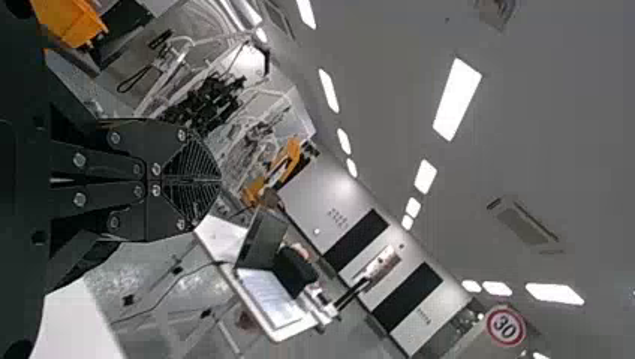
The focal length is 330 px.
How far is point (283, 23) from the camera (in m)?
5.409
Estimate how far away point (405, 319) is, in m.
8.882
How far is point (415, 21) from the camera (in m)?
2.819
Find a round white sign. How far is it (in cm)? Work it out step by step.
Pixel: (505, 323)
Edge pixels: (487, 327), (524, 327)
Size in pixels = 524 - 487 = 37 px
True size ≈ 46.2 cm
Distance = focal length * true size / size in pixels = 330 * 46.2 / 37 = 412.1 cm
